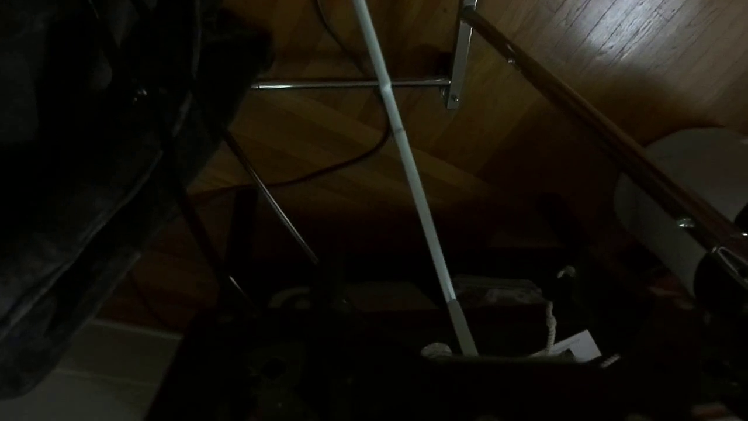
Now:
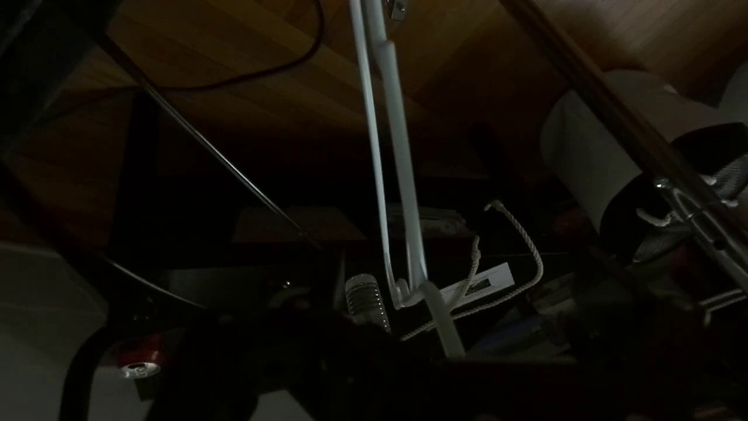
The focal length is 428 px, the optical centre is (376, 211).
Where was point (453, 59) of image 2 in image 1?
[511, 137]
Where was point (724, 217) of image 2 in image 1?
[744, 248]
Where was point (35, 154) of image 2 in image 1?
[159, 247]
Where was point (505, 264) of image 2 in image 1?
[585, 332]
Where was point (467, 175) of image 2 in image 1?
[540, 245]
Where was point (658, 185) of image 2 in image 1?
[681, 224]
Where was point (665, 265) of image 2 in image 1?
out of view
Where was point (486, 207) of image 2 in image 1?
[559, 274]
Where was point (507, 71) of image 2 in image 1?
[567, 142]
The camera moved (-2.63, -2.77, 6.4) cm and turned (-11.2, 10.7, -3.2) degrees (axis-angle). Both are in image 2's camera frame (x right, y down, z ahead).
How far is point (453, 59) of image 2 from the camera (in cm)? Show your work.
Same point in image 1: (511, 137)
Lens distortion: small
With the camera's turn undone = (511, 137) rotated by (11.2, -10.7, 3.2) degrees = (438, 57)
Shift in x = 438 - 453 = -15 px
Pixels from centre = 438 - 376 = 62 px
Depth = (focal length * move right - pixels from centre * move ahead) / shift = (428 * (-2.63) - 62 * 6.4) / (-15) = (-1125.64 - 396.8) / (-15) = -1522.44 / (-15) = 101.5 cm
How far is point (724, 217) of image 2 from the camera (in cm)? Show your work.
Same point in image 1: (744, 248)
Lens distortion: small
With the camera's turn undone = (744, 248) rotated by (11.2, -10.7, 3.2) degrees = (622, 180)
Shift in x = 622 - 724 = -102 px
Pixels from centre = 622 - 376 = 246 px
Depth = (focal length * move right - pixels from centre * move ahead) / shift = (428 * (-2.63) - 246 * 6.4) / (-102) = (-1125.64 - 1574.4) / (-102) = -2700.04 / (-102) = 26.5 cm
